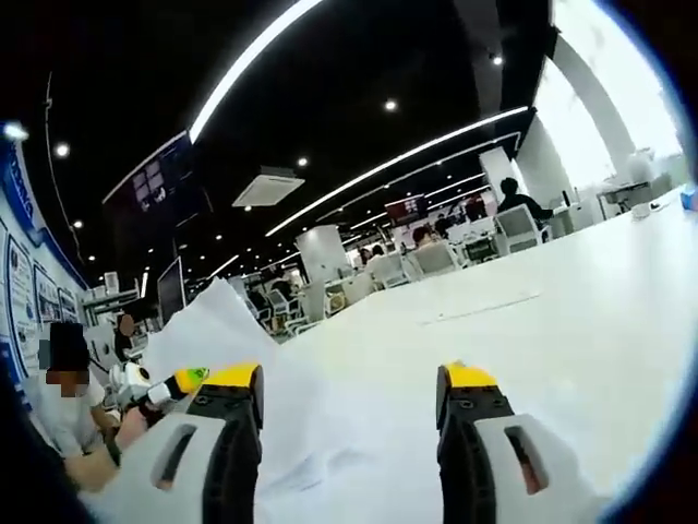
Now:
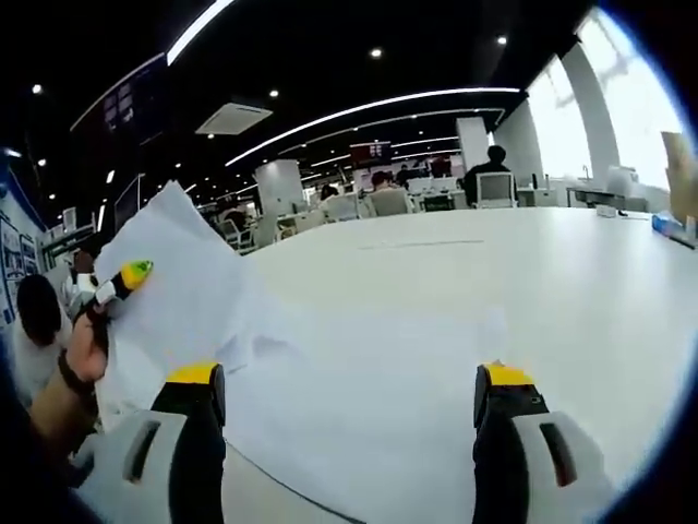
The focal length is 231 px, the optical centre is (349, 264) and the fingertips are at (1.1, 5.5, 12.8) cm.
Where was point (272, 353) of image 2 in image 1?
[345, 467]
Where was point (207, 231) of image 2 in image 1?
[255, 330]
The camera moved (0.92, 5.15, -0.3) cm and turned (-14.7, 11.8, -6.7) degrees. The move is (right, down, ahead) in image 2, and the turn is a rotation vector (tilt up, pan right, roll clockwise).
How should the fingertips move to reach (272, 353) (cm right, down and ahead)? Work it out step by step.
Same point in image 1: (345, 467)
Lens distortion: too large to triangulate
Estimated depth ≈ 20.2 cm
Right of the camera ≈ -7.4 cm
Down from the camera ≈ 8.5 cm
From the fingertips = (right, down, depth) - fingertips = (-7.4, 8.5, 20.2) - (1.1, 5.5, 12.8) = (-8.5, 3.0, 7.4) cm
Is that point where the fingertips would close? no
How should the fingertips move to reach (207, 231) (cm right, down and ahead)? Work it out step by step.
Same point in image 1: (255, 330)
Lens distortion: too large to triangulate
Estimated depth ≈ 25.9 cm
Right of the camera ≈ -18.6 cm
Down from the camera ≈ -4.3 cm
From the fingertips = (right, down, depth) - fingertips = (-18.6, -4.3, 25.9) - (1.1, 5.5, 12.8) = (-19.7, -9.8, 13.1) cm
Is that point where the fingertips would close? no
